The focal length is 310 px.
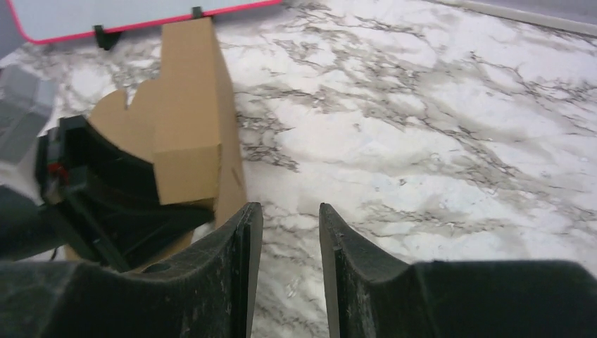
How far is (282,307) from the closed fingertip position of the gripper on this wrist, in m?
0.139

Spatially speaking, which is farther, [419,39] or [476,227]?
[419,39]

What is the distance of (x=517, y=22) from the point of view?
1.271 feet

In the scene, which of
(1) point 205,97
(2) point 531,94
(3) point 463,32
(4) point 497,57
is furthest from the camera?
(3) point 463,32

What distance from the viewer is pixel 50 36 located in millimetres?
461

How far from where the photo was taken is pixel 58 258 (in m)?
0.294

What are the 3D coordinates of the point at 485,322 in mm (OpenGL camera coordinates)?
(18, -15, -29)

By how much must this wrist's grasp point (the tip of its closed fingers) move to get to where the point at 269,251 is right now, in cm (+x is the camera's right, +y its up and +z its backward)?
(-2.3, -5.4, -12.8)

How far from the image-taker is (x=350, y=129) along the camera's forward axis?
0.334 metres

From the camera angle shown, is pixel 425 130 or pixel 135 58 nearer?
pixel 425 130

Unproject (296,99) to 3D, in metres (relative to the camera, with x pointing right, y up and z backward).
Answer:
(-0.005, 0.085, -0.367)

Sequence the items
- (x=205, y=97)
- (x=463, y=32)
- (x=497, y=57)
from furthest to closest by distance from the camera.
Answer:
(x=463, y=32)
(x=497, y=57)
(x=205, y=97)

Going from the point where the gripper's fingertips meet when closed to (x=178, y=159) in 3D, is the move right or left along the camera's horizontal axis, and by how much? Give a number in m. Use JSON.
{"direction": "left", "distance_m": 0.083}

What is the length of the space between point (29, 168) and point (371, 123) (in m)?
0.292

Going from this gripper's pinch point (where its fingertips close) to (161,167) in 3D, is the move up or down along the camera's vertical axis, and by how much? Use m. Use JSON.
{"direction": "up", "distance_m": 0.021}

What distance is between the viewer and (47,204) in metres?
0.191

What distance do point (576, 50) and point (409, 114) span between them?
21.8 centimetres

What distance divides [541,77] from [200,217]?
0.394 metres

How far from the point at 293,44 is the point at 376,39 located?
112 millimetres

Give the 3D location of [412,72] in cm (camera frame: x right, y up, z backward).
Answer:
(13.5, 11.9, -36.7)

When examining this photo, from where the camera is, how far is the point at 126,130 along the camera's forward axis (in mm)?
377

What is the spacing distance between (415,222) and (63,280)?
0.904 feet

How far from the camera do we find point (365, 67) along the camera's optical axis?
0.380 meters

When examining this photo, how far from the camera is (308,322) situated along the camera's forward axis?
24.3 centimetres

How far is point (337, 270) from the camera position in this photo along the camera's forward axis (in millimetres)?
71

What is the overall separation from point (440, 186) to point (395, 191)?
42 mm

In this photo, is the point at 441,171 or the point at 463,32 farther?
the point at 463,32
